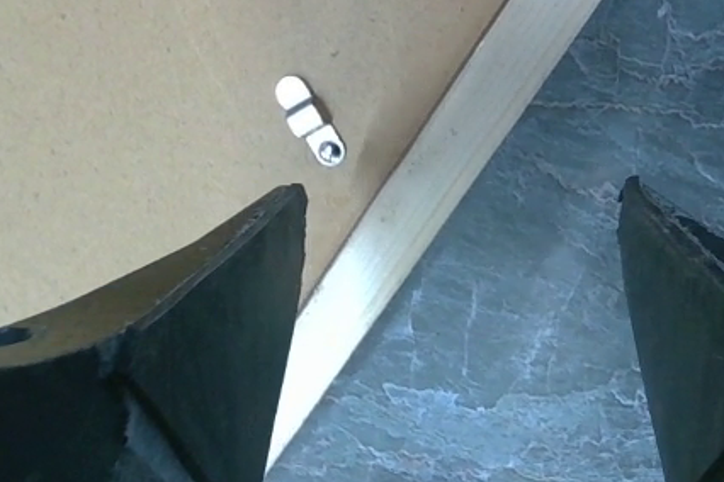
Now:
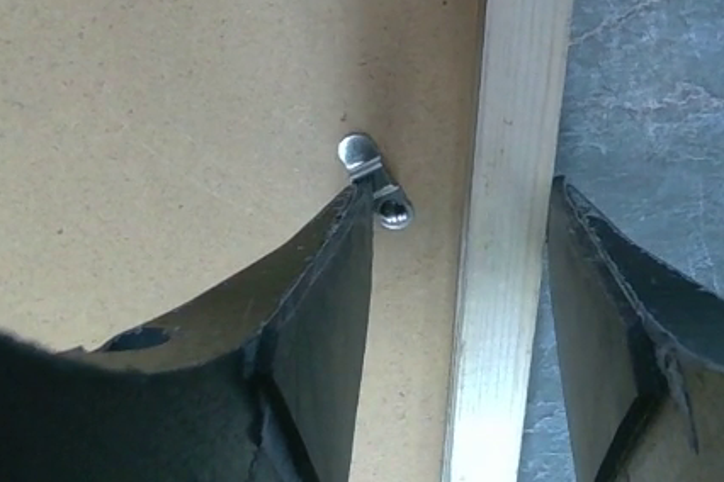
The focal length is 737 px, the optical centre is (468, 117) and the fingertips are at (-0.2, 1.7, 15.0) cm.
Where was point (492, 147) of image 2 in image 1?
[430, 145]
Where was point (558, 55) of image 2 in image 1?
[520, 103]
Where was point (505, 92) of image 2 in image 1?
[463, 107]
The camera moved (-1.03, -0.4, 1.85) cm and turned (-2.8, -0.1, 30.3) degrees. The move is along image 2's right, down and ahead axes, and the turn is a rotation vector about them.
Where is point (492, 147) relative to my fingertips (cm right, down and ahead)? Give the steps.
Match in image 1: (430, 145)
Lens distortion: small
Without the rotation = (430, 145) rotated by (2.8, 0.1, -30.3) degrees = (441, 126)
Disparity in x = 441 - 492 = -51 px
Pixels from centre = 441 - 468 = -27 px
Depth = (focal length * move right - pixels from centre * move ahead) / disparity = (737 * (-1.03) - (-27) * 1.85) / (-51) = (-759.11 - (-49.95)) / (-51) = -709.16 / (-51) = 13.9 cm
Right of the camera = (x - centre x) * depth / focal length = (492 - 468) * 13.9 / 737 = 0.5 cm
Down from the camera = (y - centre y) * depth / focal length = (147 - 117) * 13.9 / 737 = 0.6 cm
From the fingertips = (right, down, depth) - fingertips = (0.5, 0.6, 13.9) - (-0.2, 1.7, 15.0) = (0.7, -1.1, -1.1) cm
Between the fingers? maybe
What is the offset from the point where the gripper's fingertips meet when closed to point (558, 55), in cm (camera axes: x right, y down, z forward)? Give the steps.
Match in image 1: (520, 103)
Lens distortion: small
Without the rotation = (520, 103) rotated by (2.8, 0.1, -30.3) degrees = (498, 44)
Disparity in x = 498 - 558 = -60 px
Pixels from centre = 498 - 468 = 30 px
Depth = (focal length * move right - pixels from centre * move ahead) / disparity = (737 * (-1.03) - 30 * 1.85) / (-60) = (-759.11 - 55.5) / (-60) = -814.61 / (-60) = 13.6 cm
Right of the camera = (x - centre x) * depth / focal length = (558 - 468) * 13.6 / 737 = 1.7 cm
Down from the camera = (y - centre y) * depth / focal length = (55 - 117) * 13.6 / 737 = -1.1 cm
From the fingertips = (right, down, depth) - fingertips = (1.7, -1.1, 13.6) - (-0.2, 1.7, 15.0) = (1.9, -2.8, -1.4) cm
Between the fingers? no
